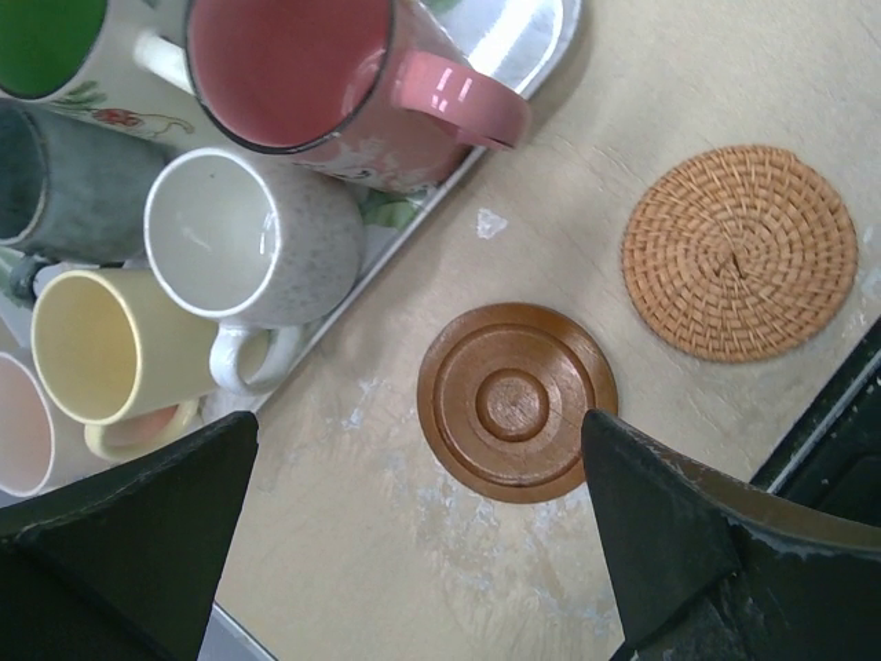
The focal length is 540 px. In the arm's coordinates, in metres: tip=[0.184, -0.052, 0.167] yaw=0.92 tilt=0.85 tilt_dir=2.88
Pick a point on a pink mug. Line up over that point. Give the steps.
Pink mug: pixel (270, 86)
Going straight down, the gripper lands at: (538, 366)
Gap right in the image ≈ -0.099 m
Gap up in the image ≈ 0.128 m
Image right, in the arm's axes = (cos(yaw), sin(yaw)) = (cos(0.92), sin(0.92)) = (0.606, 0.796)
Image up, in the arm's axes = (-sin(yaw), cos(yaw)) = (-0.796, 0.606)
Move = gap right × image right + gap up × image up = -0.099 × (0.606, 0.796) + 0.128 × (-0.796, 0.606) = (-0.162, -0.001) m
Goal = tip + move = (0.184, -0.052) + (-0.162, -0.001) = (0.022, -0.053) m
Length of the move = √((-0.162)² + (-0.001)²) = 0.162 m
Lined up to begin with (within 0.02 m)? 0.162 ≥ 0.02, so no
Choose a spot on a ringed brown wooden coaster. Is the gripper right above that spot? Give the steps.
Ringed brown wooden coaster: pixel (512, 375)
Going straight down, the gripper lands at: (538, 366)
Gap right in the image ≈ -0.014 m
Gap up in the image ≈ -0.005 m
Image right, in the arm's axes = (cos(yaw), sin(yaw)) = (cos(0.92), sin(0.92)) = (0.606, 0.796)
Image up, in the arm's axes = (-sin(yaw), cos(yaw)) = (-0.796, 0.606)
Move = gap right × image right + gap up × image up = -0.014 × (0.606, 0.796) + (-0.005) × (-0.796, 0.606) = (-0.005, -0.014) m
Goal = tip + move = (0.184, -0.052) + (-0.005, -0.014) = (0.179, -0.066) m
Length of the move = √((-0.005)² + (-0.014)²) = 0.015 m
Lined up (within 0.02 m)? 0.015 < 0.02, so yes
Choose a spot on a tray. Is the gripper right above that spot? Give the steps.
Tray: pixel (515, 42)
Going straight down, the gripper lands at: (538, 366)
Gap right in the image ≈ -0.013 m
Gap up in the image ≈ 0.169 m
Image right, in the arm's axes = (cos(yaw), sin(yaw)) = (cos(0.92), sin(0.92)) = (0.606, 0.796)
Image up, in the arm's axes = (-sin(yaw), cos(yaw)) = (-0.796, 0.606)
Move = gap right × image right + gap up × image up = -0.013 × (0.606, 0.796) + 0.169 × (-0.796, 0.606) = (-0.142, 0.092) m
Goal = tip + move = (0.184, -0.052) + (-0.142, 0.092) = (0.042, 0.040) m
Length of the move = √((-0.142)² + 0.092²) = 0.169 m
Lined up (within 0.02 m)? 0.169 ≥ 0.02, so no
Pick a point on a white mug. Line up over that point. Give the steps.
White mug: pixel (255, 237)
Going straight down, the gripper lands at: (538, 366)
Gap right in the image ≈ -0.164 m
Gap up in the image ≈ 0.072 m
Image right, in the arm's axes = (cos(yaw), sin(yaw)) = (cos(0.92), sin(0.92)) = (0.606, 0.796)
Image up, in the arm's axes = (-sin(yaw), cos(yaw)) = (-0.796, 0.606)
Move = gap right × image right + gap up × image up = -0.164 × (0.606, 0.796) + 0.072 × (-0.796, 0.606) = (-0.157, -0.087) m
Goal = tip + move = (0.184, -0.052) + (-0.157, -0.087) = (0.027, -0.139) m
Length of the move = √((-0.157)² + (-0.087)²) = 0.179 m
Lined up to begin with (within 0.02 m)? 0.179 ≥ 0.02, so no
